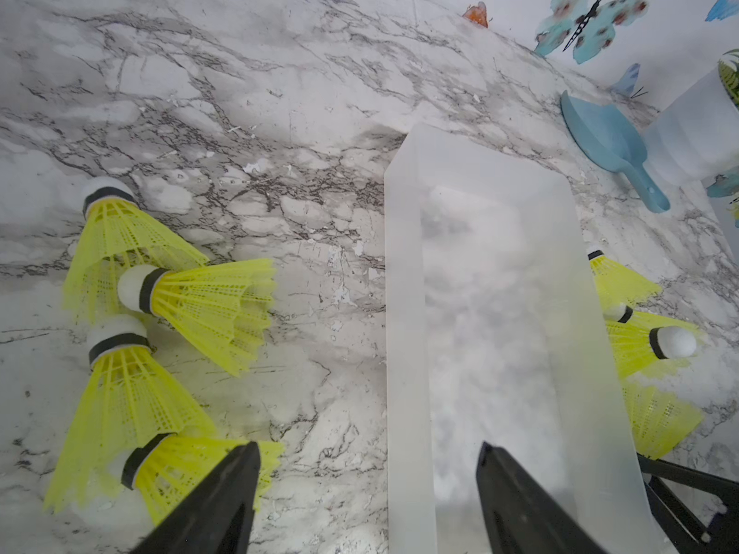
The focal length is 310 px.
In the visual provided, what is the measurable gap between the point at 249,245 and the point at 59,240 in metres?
0.10

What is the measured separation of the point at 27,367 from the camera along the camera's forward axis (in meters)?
0.15

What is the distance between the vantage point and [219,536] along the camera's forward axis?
7.6cm

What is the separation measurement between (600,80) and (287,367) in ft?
2.18

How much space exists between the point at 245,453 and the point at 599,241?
443 millimetres

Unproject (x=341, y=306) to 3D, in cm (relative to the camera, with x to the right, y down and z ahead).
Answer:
(-2.1, 2.1, 23.0)

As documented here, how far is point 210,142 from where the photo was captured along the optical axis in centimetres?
23.3

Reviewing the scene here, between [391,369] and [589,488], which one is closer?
[391,369]

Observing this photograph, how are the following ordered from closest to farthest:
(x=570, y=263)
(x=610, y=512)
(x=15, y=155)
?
(x=15, y=155) < (x=610, y=512) < (x=570, y=263)

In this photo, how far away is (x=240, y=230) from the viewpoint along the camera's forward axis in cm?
22.0

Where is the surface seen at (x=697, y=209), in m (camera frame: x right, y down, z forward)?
(0.540, -0.104, 0.519)

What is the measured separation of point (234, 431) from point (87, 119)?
0.700 feet

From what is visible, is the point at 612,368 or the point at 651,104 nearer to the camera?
the point at 612,368

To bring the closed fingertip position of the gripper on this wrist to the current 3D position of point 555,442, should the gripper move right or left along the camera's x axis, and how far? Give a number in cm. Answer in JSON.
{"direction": "right", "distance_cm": 15.8}

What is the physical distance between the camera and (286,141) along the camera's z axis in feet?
0.85

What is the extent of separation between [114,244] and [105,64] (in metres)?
0.16

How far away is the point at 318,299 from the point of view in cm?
22.5

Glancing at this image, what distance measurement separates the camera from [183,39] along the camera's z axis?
0.25 m

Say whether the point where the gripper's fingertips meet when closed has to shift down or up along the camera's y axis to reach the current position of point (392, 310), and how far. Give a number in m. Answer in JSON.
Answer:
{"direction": "up", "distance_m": 0.029}

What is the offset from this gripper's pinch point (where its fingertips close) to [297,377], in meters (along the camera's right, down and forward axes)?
(-0.046, 0.010, 0.108)

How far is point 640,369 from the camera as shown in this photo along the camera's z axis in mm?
280

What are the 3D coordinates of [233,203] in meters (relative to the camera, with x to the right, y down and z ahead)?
(-0.099, -0.049, 0.225)

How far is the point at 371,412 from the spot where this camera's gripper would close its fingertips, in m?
0.12

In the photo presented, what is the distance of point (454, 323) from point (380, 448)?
0.11 meters

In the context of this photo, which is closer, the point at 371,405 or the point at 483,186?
the point at 371,405

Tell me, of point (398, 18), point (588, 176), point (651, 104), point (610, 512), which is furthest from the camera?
point (651, 104)

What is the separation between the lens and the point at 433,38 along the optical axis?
391 millimetres
